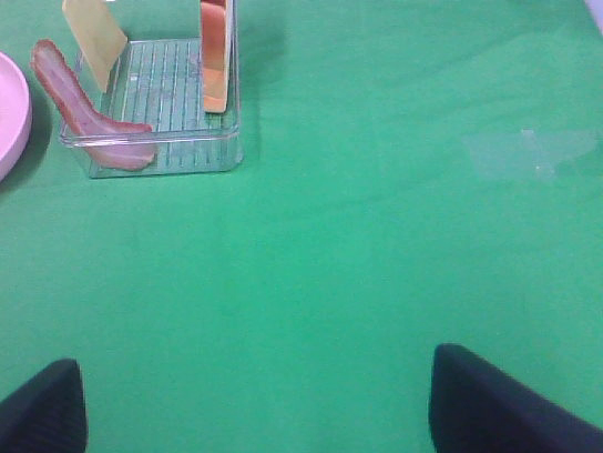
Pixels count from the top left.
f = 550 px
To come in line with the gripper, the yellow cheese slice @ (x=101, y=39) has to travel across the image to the right.
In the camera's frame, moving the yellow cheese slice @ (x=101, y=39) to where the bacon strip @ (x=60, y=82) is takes 0.2 inches to the left, 2.5 inches down and 3.4 inches back.
